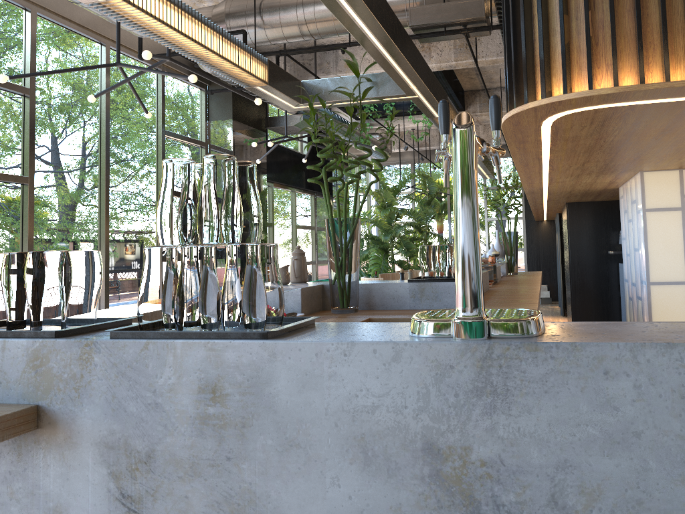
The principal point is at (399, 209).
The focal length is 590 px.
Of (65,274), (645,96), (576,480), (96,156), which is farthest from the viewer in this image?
(96,156)

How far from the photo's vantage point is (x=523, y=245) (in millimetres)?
15266

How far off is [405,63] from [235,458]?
7.03 ft

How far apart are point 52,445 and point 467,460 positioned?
3.16 ft

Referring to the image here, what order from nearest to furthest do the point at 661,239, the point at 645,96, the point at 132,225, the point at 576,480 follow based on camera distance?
the point at 576,480
the point at 645,96
the point at 661,239
the point at 132,225

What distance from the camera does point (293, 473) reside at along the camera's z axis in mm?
1229

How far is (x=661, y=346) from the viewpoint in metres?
1.08

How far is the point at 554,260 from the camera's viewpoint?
14840 millimetres

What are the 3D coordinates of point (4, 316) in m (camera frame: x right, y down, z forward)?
(-1.07, 0.29, 1.61)

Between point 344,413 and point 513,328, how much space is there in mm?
384

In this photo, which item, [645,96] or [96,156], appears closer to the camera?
[645,96]

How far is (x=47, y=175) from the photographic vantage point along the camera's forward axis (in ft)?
18.6

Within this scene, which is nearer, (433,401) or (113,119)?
(433,401)

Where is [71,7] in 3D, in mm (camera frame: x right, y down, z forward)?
(-3268, -2019, 5926)

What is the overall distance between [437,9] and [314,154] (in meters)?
7.15

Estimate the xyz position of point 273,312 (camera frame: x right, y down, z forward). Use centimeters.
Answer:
(-30, 25, 144)

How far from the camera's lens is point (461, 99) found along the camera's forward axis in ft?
36.5

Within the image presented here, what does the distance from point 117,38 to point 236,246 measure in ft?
12.8

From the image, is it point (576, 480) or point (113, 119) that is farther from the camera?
point (113, 119)

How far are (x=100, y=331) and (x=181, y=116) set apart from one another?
22.4ft

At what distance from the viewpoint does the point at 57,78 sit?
229 inches

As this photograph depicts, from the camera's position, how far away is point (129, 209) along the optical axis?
22.2 ft

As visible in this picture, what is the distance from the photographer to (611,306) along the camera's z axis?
8.70 metres
